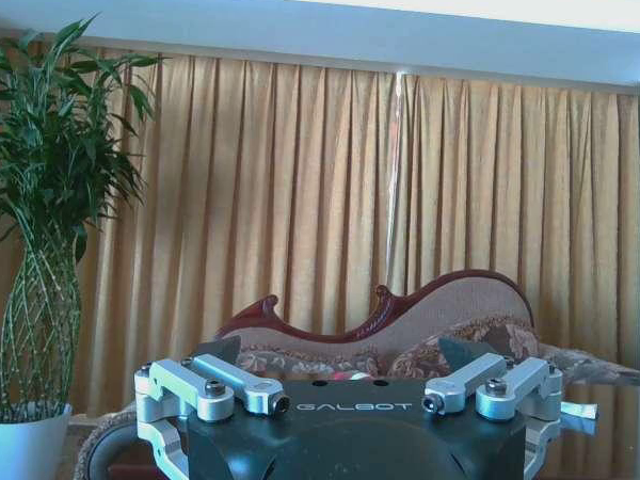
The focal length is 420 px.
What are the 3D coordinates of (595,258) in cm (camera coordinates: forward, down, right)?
(283.7, 12.8, 187.6)

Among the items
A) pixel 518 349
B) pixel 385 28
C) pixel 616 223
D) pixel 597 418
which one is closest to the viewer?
pixel 597 418

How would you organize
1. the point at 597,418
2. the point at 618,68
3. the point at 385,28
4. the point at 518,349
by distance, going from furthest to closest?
1. the point at 618,68
2. the point at 385,28
3. the point at 518,349
4. the point at 597,418

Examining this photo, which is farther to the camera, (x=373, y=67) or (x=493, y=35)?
(x=373, y=67)

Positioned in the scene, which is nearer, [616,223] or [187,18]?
[187,18]

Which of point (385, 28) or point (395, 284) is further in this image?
point (395, 284)

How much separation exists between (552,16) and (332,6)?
104.3 cm

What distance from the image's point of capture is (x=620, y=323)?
2.759m

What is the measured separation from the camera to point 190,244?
2622mm

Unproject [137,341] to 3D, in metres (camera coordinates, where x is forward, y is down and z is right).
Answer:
(2.524, 0.617, -1.107)

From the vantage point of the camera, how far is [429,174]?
109.57 inches

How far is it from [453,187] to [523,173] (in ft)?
1.627

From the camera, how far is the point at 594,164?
2.894 metres

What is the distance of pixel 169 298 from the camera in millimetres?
2600

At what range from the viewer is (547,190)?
9.345ft

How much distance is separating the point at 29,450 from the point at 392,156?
2.424m

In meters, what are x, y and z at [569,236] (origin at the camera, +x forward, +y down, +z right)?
(2.827, -0.025, 1.685)

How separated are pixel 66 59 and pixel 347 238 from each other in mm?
2030

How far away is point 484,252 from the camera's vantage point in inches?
109.56

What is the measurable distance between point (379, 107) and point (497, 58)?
0.739 m

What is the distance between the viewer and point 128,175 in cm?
217.1

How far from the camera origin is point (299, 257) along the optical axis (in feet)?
8.682

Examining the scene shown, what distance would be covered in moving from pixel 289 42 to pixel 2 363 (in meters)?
2.072
